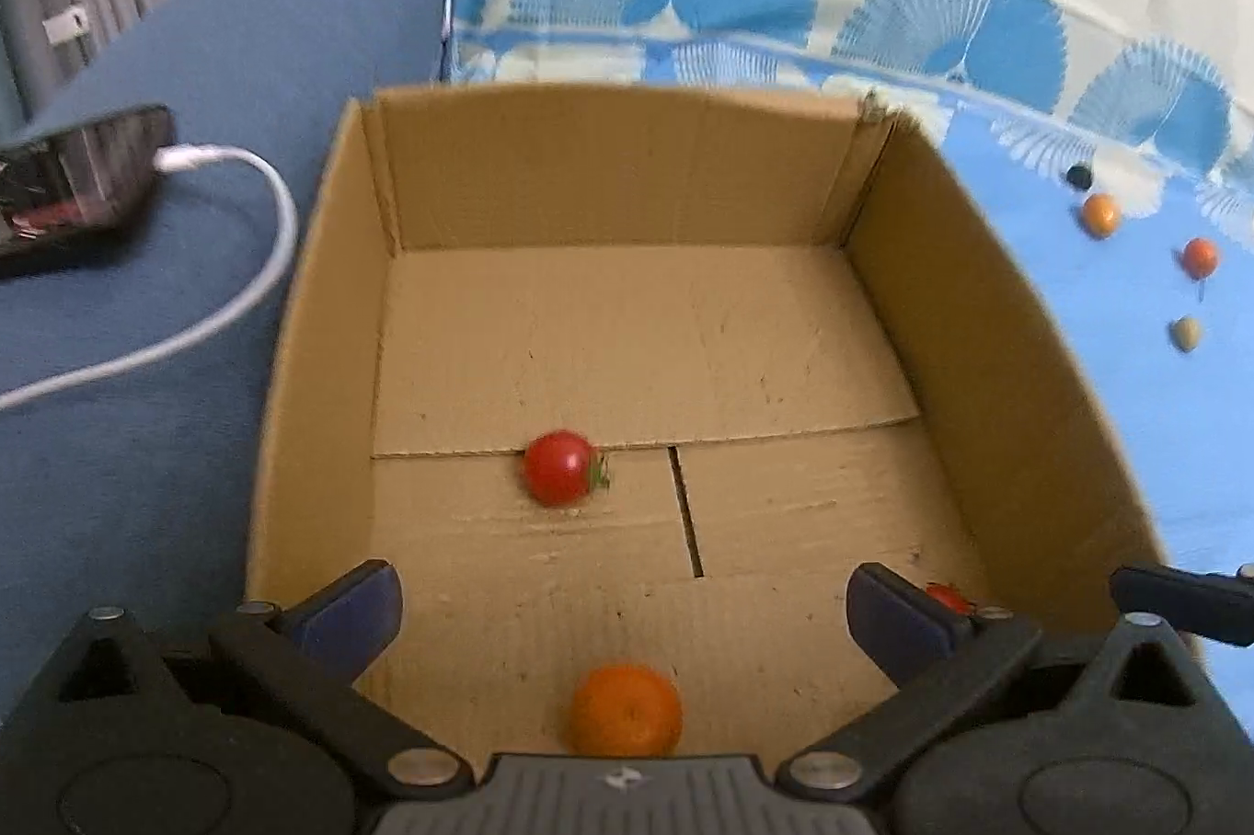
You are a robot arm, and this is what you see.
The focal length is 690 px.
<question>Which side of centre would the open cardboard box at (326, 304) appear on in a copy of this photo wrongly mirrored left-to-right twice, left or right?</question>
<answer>Left</answer>
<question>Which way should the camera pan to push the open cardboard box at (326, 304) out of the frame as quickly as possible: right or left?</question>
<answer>Right</answer>
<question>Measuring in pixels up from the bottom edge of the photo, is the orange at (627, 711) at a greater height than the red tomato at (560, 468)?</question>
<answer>No</answer>
